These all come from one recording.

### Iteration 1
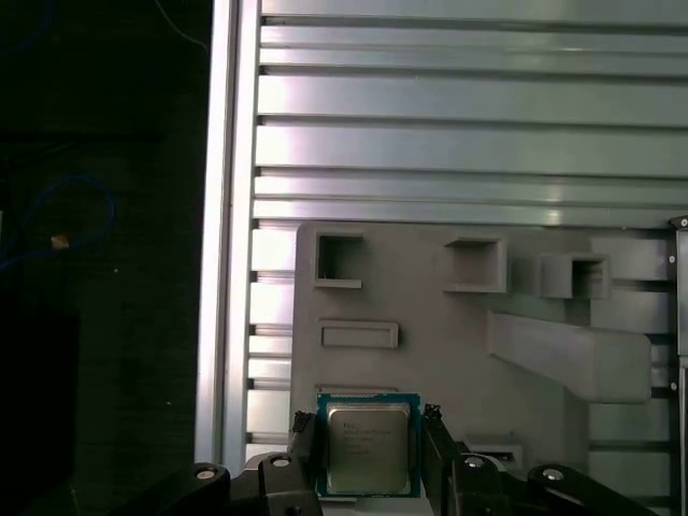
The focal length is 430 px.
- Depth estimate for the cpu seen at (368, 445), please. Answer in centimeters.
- about 14.7 cm
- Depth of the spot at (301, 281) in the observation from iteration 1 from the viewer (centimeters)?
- about 31.2 cm
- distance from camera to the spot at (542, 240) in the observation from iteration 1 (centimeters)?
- about 31.3 cm

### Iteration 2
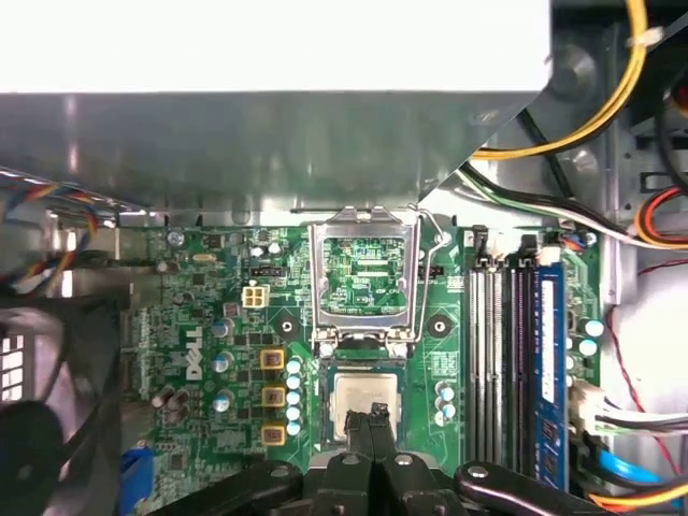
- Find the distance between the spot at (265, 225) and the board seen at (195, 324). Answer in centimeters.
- about 6.1 cm
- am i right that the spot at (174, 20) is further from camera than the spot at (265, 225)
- no
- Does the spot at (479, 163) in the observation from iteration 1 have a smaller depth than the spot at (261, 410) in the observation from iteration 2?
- no
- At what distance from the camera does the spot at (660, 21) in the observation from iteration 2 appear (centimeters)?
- about 20.7 cm
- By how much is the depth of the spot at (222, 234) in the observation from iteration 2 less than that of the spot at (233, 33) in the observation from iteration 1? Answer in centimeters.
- 11.9 cm
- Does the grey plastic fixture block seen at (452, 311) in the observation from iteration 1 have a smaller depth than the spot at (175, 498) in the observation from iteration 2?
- no
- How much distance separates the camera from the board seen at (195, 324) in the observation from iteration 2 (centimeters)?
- about 21.1 cm
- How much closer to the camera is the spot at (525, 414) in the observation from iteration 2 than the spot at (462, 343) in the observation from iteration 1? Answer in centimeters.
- 10.6 cm
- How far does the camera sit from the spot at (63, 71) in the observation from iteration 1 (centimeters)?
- about 119.8 cm
